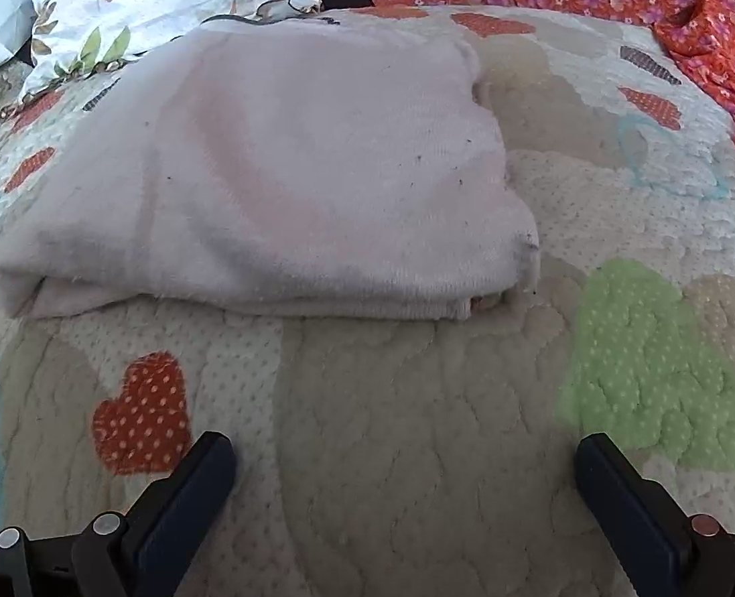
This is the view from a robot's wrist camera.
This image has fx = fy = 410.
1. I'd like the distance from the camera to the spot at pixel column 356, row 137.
About 5.8 in.
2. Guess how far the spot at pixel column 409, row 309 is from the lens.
About 5.1 in.
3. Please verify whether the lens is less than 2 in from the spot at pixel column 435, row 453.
No.
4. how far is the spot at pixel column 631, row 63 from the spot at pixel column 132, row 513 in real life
About 18.5 in.
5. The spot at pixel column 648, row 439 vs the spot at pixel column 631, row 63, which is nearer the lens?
The spot at pixel column 648, row 439.
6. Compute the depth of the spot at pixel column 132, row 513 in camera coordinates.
About 2.7 in.
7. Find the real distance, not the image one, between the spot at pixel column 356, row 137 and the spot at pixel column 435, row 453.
About 4.5 in.
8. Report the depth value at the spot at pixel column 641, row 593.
About 2.1 in.
